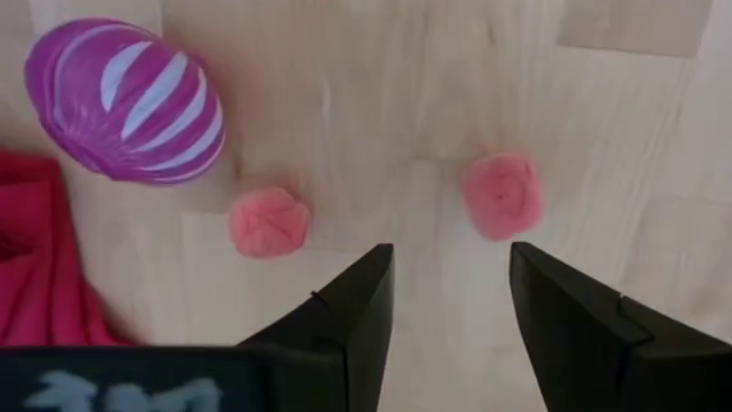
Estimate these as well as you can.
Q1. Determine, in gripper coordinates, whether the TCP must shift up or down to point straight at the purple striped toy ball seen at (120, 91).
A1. Up

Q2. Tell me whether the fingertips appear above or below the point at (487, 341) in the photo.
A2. Above

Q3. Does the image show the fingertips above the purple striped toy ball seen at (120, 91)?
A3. No

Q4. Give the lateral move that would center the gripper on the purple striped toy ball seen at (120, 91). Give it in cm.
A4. Left 9 centimeters

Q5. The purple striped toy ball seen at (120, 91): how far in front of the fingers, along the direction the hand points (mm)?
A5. 15 millimeters

